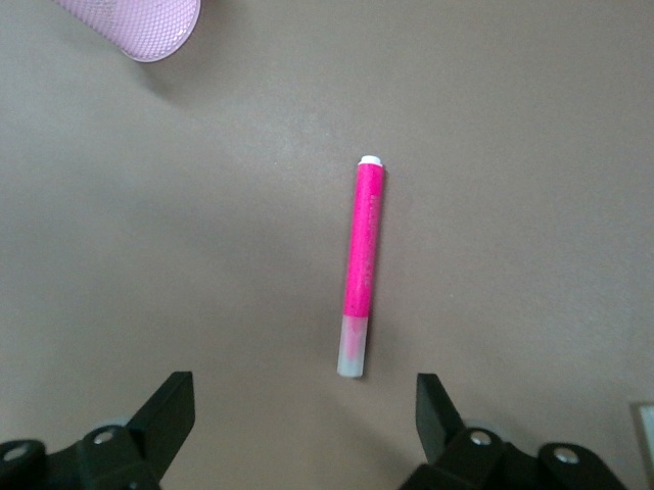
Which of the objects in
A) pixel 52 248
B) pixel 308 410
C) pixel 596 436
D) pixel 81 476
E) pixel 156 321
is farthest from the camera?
pixel 52 248

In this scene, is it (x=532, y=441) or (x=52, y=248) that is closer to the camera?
(x=532, y=441)

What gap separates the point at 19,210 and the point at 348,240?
0.296m

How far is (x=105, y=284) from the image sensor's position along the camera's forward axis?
30.6cm

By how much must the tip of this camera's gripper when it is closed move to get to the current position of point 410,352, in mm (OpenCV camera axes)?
(58, -1, 71)

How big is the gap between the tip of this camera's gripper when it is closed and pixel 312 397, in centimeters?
9.2

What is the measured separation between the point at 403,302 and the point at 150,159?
0.217m

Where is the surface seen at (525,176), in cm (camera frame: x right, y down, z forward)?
(11.1, -4.2, 22.4)

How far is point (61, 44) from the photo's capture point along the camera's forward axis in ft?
1.116

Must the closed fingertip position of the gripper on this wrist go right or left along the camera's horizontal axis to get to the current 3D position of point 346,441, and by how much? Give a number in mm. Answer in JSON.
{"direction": "right", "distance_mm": 21}

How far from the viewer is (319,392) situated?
0.819ft

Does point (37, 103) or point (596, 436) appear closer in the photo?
point (596, 436)

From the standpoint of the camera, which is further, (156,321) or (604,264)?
(156,321)

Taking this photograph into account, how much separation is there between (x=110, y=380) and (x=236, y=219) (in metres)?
0.158

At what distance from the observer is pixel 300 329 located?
257 millimetres

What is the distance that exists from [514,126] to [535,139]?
1.4 cm

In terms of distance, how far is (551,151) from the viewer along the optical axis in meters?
0.221

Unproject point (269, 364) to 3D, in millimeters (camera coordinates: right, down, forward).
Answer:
(-40, 76, 261)

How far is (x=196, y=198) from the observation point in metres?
0.288

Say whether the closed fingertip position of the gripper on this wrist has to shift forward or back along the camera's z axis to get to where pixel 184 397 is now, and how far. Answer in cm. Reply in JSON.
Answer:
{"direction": "back", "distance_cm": 2.1}

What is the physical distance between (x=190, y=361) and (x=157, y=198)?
0.124 m

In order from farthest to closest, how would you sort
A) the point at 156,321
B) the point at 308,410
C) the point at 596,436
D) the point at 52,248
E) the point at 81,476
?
the point at 52,248, the point at 156,321, the point at 308,410, the point at 596,436, the point at 81,476

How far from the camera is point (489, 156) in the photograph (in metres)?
0.230

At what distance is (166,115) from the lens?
301 millimetres

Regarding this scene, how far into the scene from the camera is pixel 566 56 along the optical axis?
0.221 m

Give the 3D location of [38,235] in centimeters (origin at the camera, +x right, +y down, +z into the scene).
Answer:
(-24.6, -1.2, 33.2)

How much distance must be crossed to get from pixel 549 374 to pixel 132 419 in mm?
202
